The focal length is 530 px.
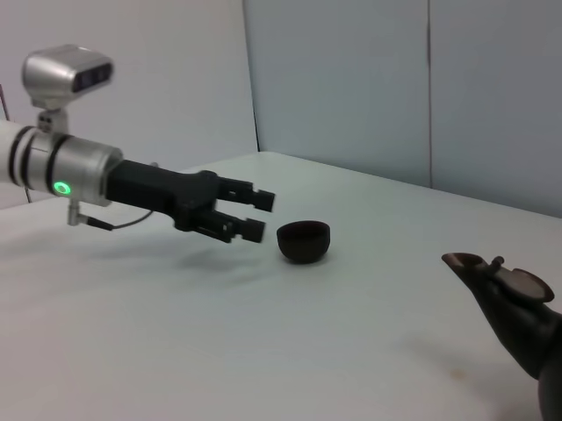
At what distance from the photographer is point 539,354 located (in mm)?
247

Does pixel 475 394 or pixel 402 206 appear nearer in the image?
pixel 475 394

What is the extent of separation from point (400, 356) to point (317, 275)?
13.9cm

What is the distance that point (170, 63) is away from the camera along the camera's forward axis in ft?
2.840

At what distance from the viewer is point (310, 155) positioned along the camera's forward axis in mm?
897

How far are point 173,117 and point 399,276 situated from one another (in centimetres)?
56.0

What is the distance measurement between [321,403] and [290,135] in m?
0.660

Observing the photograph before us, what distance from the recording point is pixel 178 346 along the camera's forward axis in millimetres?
386

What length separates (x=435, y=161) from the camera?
68.9cm

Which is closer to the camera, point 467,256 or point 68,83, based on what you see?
point 467,256

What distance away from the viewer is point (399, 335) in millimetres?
375

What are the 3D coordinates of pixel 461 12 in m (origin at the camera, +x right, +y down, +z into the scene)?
(0.194, -0.222, 0.597)

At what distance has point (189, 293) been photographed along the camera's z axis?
466 mm

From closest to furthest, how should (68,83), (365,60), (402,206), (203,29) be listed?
1. (68,83)
2. (402,206)
3. (365,60)
4. (203,29)

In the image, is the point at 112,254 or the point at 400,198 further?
the point at 400,198

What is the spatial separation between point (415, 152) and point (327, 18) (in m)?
0.235

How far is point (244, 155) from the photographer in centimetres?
98.8

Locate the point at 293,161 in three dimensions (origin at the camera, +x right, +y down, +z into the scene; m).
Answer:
(0.012, -0.085, 0.906)

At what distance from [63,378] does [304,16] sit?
0.629m

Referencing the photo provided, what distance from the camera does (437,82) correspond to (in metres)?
0.650

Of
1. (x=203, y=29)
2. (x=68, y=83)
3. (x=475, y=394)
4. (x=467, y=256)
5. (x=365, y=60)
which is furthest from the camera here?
(x=203, y=29)

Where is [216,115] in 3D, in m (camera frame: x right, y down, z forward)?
(-0.124, -0.170, 0.935)

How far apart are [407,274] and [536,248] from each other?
128 mm
